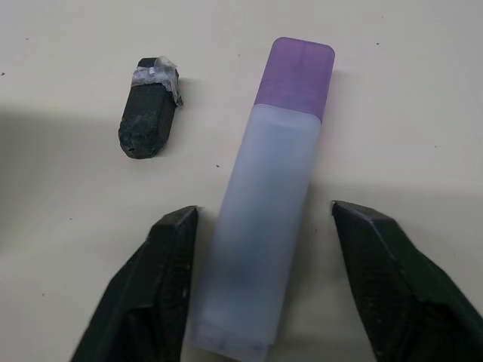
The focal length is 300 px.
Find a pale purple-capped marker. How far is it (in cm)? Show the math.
Location: (296, 79)
Edges: (265, 68), (328, 84)
Apparent size = √((328 - 265)² + (84 - 68)²) = 65 px
Actual size ≈ 2.5 cm
Depth = focal length · actual size / apparent size = 300 · 2.5 / 65 = 11.5 cm
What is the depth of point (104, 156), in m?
0.121
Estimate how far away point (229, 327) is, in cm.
8.1
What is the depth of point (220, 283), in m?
0.085
